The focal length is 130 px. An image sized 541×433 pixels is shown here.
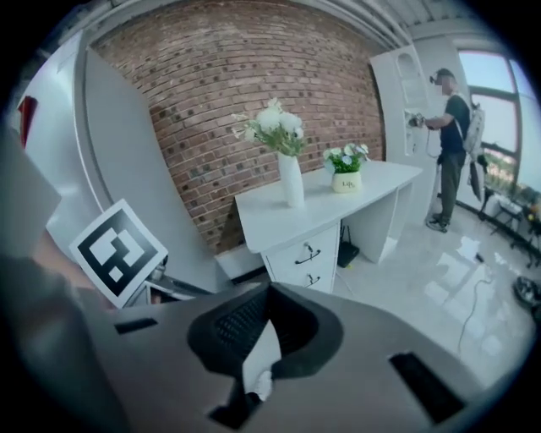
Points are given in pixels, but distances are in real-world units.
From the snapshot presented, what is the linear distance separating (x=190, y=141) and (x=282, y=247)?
76.1 centimetres

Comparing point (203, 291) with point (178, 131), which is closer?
point (203, 291)

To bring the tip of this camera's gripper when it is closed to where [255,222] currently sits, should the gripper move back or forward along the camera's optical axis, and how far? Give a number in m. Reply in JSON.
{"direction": "forward", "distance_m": 0.325}

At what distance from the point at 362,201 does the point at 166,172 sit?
0.903m

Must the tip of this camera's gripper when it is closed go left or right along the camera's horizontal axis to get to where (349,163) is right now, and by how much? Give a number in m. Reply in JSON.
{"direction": "right", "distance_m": 0.286}

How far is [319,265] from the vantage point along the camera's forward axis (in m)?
0.536

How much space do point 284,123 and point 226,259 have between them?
944 mm

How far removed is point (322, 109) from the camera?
31.06 inches

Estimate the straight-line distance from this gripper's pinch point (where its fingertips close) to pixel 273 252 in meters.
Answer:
0.315

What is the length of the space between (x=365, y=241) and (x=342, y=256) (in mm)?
234

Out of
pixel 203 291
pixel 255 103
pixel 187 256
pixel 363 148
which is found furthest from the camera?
pixel 255 103

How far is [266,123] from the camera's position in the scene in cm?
29.4

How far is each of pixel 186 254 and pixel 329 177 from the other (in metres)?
0.846

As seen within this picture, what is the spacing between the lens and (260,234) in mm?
365

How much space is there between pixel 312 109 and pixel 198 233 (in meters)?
1.200

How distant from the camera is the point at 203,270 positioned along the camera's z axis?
0.604 meters

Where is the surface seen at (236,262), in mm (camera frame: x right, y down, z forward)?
(-277, 362, 980)

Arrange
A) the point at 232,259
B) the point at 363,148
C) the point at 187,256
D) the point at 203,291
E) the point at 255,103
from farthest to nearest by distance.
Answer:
the point at 232,259
the point at 255,103
the point at 187,256
the point at 363,148
the point at 203,291

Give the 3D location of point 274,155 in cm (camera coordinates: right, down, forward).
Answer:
(2.5, -42.3, 81.3)

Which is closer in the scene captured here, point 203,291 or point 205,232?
point 203,291

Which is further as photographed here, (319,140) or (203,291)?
(319,140)

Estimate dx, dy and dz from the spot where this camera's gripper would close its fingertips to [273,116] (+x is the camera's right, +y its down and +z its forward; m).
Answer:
(0.014, -0.324, 0.182)

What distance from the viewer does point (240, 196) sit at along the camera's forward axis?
75.5 centimetres

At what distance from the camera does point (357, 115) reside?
905mm

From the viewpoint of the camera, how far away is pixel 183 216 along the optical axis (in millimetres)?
614

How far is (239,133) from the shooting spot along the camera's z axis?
26.89 inches

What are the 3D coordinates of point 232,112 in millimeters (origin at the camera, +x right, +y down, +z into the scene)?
(-230, -630, 616)
